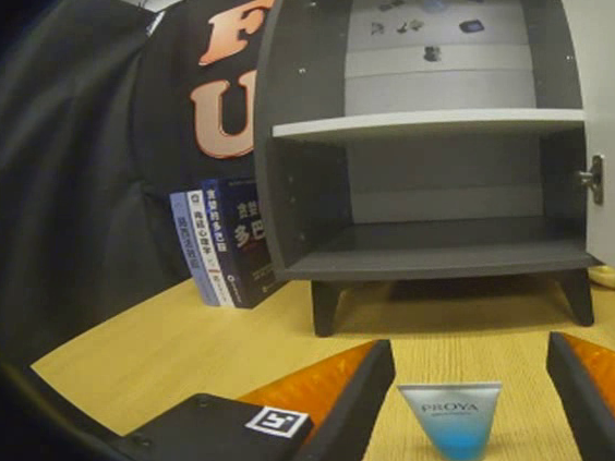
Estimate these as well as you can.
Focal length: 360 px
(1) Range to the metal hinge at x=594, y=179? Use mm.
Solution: It's about 290 mm away.
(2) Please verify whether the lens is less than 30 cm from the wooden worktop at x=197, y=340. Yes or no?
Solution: No.
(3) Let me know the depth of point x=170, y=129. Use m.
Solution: 1.171 m, roughly.
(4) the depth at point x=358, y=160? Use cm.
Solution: Its depth is about 70.2 cm.
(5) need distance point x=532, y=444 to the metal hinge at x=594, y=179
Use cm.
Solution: It comes to 32.3 cm.
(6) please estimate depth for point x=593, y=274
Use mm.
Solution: Maybe 416 mm.
